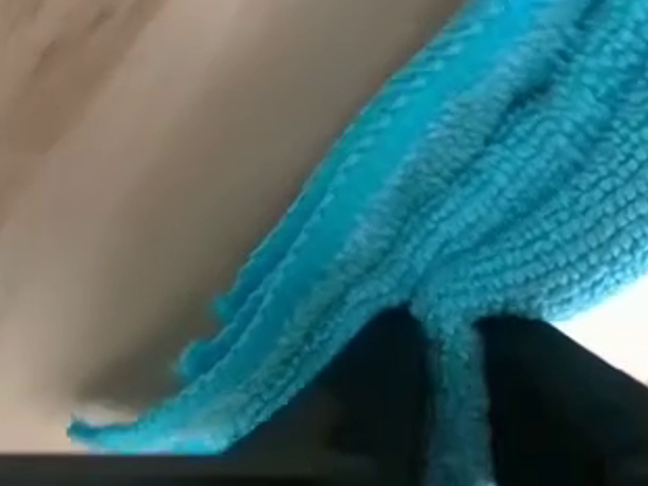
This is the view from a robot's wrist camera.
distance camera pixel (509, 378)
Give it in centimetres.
8.1 centimetres.

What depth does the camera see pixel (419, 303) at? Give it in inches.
3.7 inches.

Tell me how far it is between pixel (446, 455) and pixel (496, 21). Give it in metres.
0.059 metres.

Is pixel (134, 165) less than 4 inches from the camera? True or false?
True.

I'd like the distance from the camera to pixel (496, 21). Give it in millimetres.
84 millimetres.

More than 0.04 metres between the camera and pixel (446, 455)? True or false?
True.

